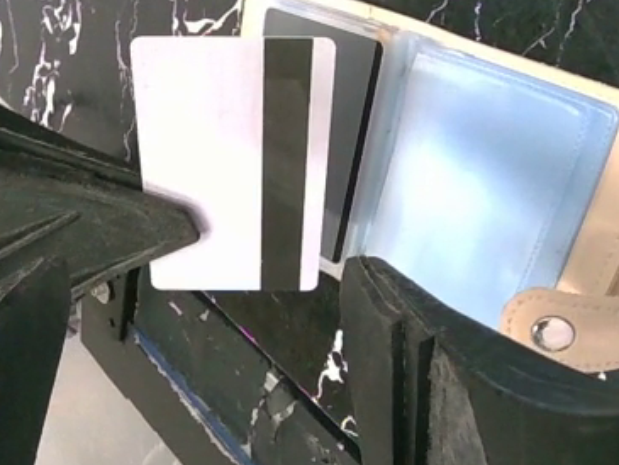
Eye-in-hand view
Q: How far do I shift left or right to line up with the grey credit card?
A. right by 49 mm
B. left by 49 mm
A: A.
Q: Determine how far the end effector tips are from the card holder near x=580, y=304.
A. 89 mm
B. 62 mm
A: A.
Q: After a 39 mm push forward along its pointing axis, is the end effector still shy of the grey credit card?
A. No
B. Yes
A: B.
